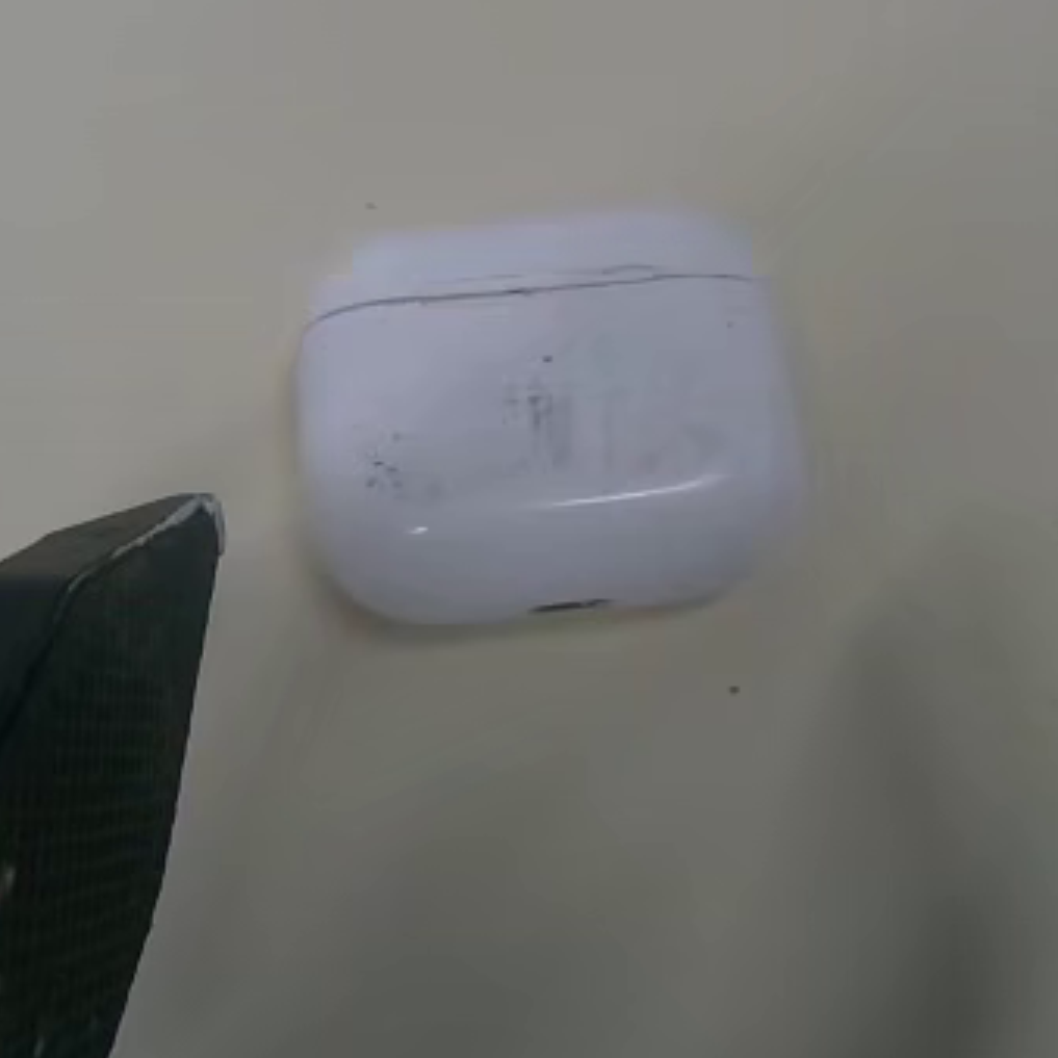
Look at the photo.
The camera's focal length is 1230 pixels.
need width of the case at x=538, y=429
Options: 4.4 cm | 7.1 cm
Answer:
4.4 cm
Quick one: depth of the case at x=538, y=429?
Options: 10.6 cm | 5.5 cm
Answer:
10.6 cm
